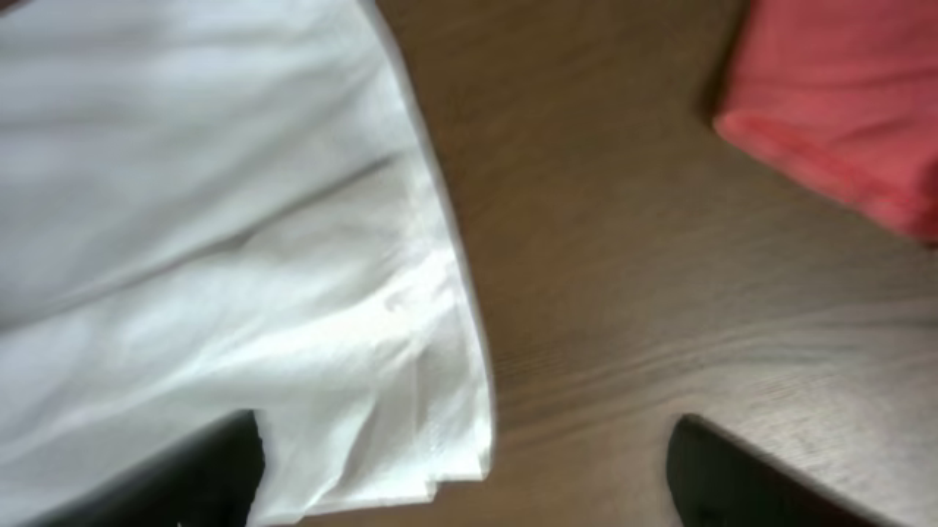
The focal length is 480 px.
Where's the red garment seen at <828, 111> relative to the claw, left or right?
The side of the gripper that the red garment seen at <828, 111> is on is the right.
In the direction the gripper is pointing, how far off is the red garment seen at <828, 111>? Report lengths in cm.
The red garment seen at <828, 111> lies ahead of the gripper tips, along the gripper axis, by 12.1 cm.
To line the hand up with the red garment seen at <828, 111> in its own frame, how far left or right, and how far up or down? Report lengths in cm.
In the gripper's frame, pointing the fingers straight at the red garment seen at <828, 111> calls for a shift of 14.1 cm to the right and 4.8 cm up.
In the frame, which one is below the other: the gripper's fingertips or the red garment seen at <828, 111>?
The gripper's fingertips appear below the red garment seen at <828, 111> in the frame.
